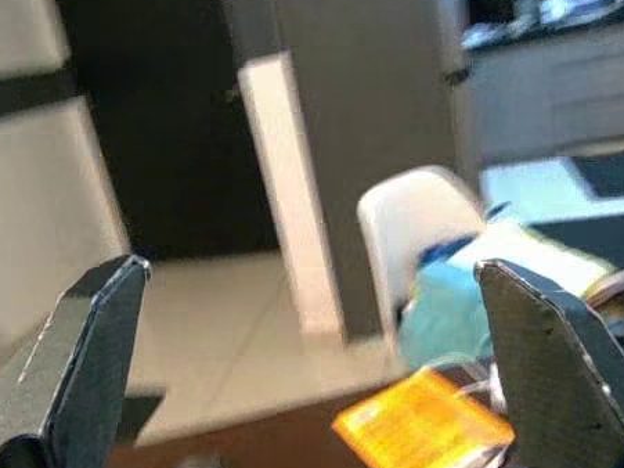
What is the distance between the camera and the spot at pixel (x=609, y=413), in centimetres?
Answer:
Around 7.5 cm.
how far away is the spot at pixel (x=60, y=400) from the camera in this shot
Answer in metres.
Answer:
Around 0.069 m.
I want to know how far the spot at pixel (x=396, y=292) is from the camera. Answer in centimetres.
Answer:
Around 115.0 cm.
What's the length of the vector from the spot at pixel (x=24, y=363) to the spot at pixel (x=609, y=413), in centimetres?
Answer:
Around 7.6 cm.
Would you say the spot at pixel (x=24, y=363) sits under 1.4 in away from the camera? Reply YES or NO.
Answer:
NO.
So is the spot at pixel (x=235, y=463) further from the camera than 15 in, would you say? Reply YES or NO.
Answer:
YES.
